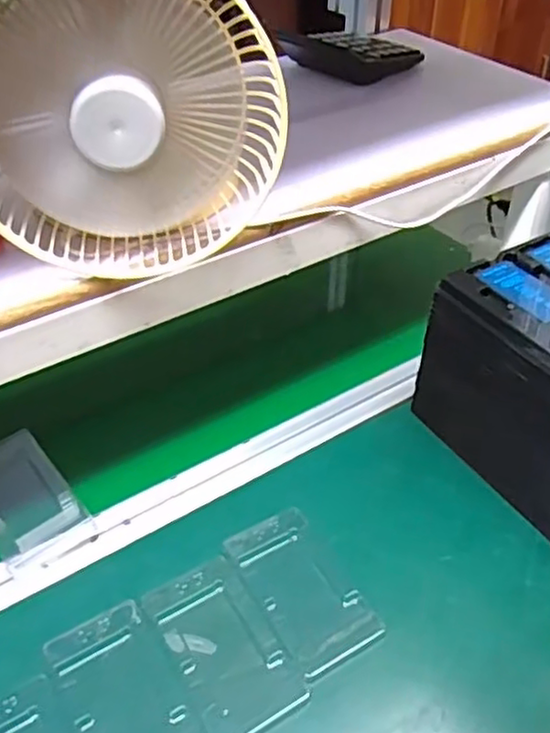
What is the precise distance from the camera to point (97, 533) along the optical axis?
578mm

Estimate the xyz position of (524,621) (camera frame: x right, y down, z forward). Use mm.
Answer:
(189, 193, 520)

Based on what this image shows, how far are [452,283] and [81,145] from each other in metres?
0.325

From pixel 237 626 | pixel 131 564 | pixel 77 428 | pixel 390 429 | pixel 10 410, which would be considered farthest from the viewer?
pixel 77 428

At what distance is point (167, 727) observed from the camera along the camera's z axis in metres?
0.459

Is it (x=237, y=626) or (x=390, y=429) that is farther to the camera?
(x=390, y=429)

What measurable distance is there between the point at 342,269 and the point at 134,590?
0.694 m

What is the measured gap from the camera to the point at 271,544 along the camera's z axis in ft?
1.836

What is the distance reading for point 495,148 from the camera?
2.024 feet

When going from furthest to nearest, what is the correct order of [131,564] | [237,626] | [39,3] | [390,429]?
1. [390,429]
2. [131,564]
3. [237,626]
4. [39,3]

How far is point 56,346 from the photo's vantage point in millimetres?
465

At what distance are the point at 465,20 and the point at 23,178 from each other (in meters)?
2.474

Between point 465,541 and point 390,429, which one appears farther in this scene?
point 390,429

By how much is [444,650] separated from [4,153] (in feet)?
1.492

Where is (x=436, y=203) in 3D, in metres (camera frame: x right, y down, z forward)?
(0.143, -0.144, 0.604)

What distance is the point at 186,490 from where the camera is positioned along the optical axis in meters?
0.618

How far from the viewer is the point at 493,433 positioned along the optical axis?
1.969 ft

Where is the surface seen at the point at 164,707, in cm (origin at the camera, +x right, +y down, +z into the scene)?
(-7.6, 23.3, 46.6)

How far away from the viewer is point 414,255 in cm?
113.1

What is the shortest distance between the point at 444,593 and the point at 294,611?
0.117m

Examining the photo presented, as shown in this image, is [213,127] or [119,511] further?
[119,511]

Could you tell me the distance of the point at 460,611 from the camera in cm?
52.1

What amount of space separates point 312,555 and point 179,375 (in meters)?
0.459
